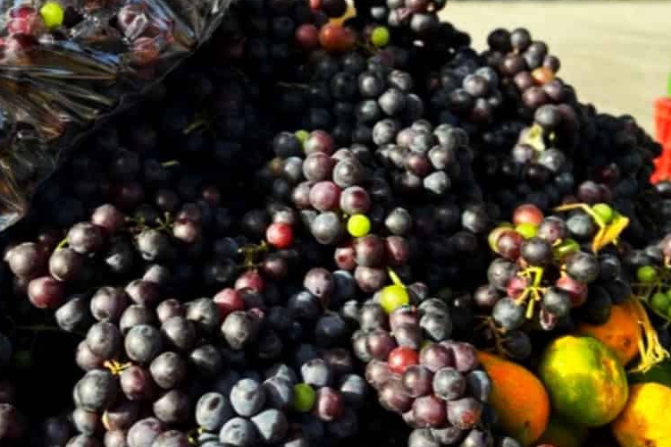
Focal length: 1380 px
Question: I want to know how far the orange fruit at <515, 399> is from the camera. Report lengths in centimetres. Tell me briefly.
Answer: Maybe 81.2 centimeters.

